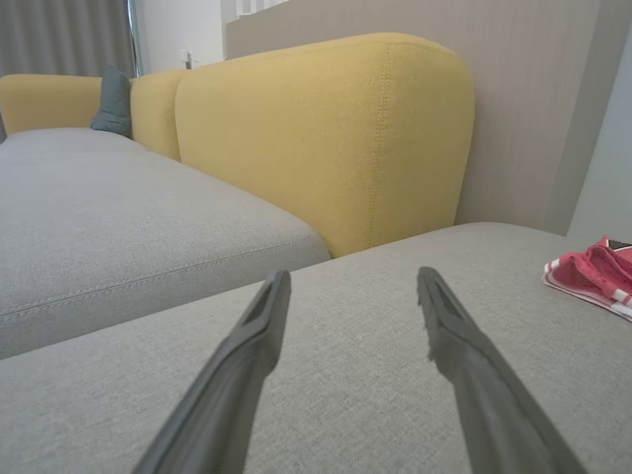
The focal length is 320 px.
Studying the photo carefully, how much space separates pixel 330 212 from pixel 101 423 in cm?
50.1

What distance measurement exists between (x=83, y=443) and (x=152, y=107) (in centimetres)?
167.3

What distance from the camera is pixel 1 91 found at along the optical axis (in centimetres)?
202.6

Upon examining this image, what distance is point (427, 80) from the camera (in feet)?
1.736

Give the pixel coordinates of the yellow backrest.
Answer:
(325, 132)

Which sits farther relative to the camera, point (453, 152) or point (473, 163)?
point (473, 163)

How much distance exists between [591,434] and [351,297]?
0.187m

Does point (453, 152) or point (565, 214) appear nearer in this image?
point (453, 152)

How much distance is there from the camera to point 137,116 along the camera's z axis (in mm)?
1819

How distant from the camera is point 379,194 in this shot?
561mm

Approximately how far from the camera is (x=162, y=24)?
2251 millimetres

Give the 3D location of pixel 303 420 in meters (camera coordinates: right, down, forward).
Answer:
(-0.007, 0.096, 0.164)

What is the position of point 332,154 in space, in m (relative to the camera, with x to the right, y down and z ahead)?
(0.032, -0.150, 0.594)

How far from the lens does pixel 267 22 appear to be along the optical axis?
1269 mm

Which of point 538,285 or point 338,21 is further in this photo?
point 338,21

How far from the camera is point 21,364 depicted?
0.222 meters

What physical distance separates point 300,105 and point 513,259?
0.487 meters

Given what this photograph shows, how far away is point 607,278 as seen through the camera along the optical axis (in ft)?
0.861
